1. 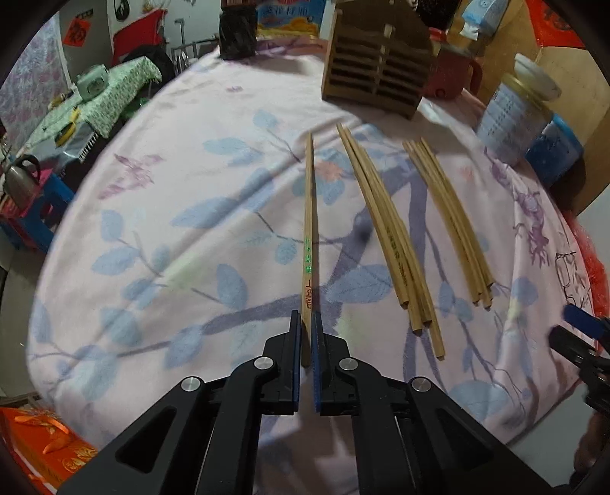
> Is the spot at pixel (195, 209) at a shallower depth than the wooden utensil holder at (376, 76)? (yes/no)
yes
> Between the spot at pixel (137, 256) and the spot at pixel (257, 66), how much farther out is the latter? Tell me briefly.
The spot at pixel (257, 66) sits 0.182 meters further back.
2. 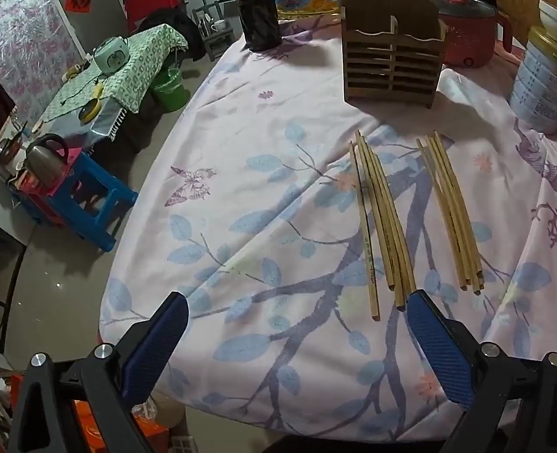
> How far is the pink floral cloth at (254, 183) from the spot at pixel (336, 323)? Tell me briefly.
roughly 0.185 meters
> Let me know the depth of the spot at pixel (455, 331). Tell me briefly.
Maybe 0.070 meters.
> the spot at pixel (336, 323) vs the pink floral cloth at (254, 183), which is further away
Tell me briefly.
It's the pink floral cloth at (254, 183).
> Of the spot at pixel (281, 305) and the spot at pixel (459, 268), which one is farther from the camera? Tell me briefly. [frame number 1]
The spot at pixel (459, 268), it's more distant.
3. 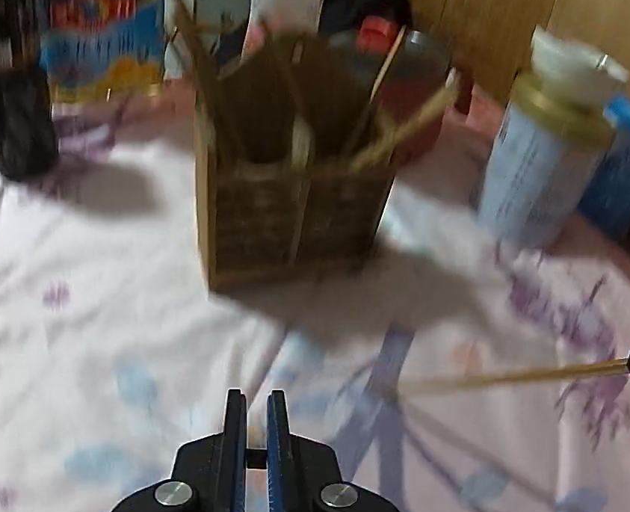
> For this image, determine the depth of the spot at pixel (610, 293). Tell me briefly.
Depth: 0.462 meters.
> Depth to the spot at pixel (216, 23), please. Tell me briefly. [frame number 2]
Depth: 1.774 meters.
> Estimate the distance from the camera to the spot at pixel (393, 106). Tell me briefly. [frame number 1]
Estimated at 0.269 meters.
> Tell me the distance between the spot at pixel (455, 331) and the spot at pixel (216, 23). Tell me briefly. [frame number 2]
About 2.517 meters, straight-line.
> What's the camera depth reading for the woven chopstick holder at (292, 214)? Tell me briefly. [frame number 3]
Its depth is about 0.341 meters.
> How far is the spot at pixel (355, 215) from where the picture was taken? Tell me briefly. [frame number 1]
I'd estimate 0.182 meters.
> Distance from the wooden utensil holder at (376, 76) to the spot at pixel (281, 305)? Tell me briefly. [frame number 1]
0.301 meters
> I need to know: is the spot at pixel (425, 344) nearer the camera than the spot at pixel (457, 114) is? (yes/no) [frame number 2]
yes
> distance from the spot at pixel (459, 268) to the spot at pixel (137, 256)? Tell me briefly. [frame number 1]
That's roughly 0.260 meters.
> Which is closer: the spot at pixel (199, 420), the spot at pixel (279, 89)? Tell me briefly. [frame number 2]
I'd say the spot at pixel (279, 89).
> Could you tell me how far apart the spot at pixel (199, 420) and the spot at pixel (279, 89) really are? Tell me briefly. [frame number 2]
I'd say 1.139 meters.
